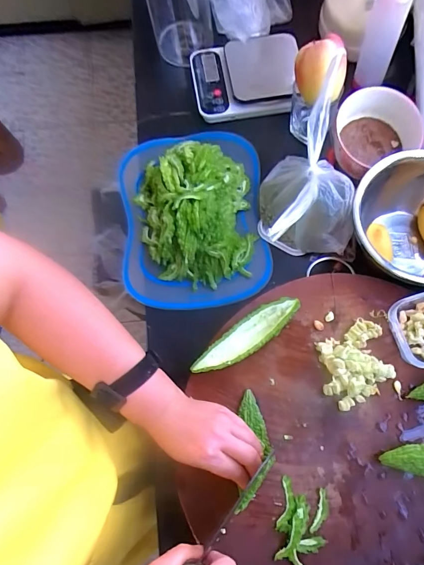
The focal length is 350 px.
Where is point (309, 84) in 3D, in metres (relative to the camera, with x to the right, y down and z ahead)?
(0.157, -0.291, 0.599)

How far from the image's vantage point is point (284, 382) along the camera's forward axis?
42.9cm

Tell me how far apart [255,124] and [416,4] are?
302mm

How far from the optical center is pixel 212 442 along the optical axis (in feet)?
1.125

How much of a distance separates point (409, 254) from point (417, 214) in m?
0.061

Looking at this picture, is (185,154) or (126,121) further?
(126,121)

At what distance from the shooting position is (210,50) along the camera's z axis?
73.5 cm

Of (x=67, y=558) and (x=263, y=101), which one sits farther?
(x=263, y=101)

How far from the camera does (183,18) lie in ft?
2.634

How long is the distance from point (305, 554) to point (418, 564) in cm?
13.4

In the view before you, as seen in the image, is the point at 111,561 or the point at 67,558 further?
the point at 111,561

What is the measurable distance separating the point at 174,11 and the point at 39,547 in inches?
34.69

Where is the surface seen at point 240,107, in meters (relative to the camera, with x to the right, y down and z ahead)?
(0.058, -0.282, 0.668)

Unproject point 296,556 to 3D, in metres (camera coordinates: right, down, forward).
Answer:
(0.096, 0.312, 0.333)

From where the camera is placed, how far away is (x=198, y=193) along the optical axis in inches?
21.73

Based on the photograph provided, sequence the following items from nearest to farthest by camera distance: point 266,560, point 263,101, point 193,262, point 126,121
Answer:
point 266,560 → point 193,262 → point 263,101 → point 126,121

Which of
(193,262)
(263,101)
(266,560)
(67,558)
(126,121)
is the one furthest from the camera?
(126,121)

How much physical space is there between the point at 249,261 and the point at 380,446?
32.6 centimetres

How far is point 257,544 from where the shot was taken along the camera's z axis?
0.347 meters

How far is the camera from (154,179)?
24.21 inches

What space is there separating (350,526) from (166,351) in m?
0.344

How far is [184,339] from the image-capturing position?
1.742 ft

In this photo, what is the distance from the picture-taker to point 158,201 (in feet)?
1.938
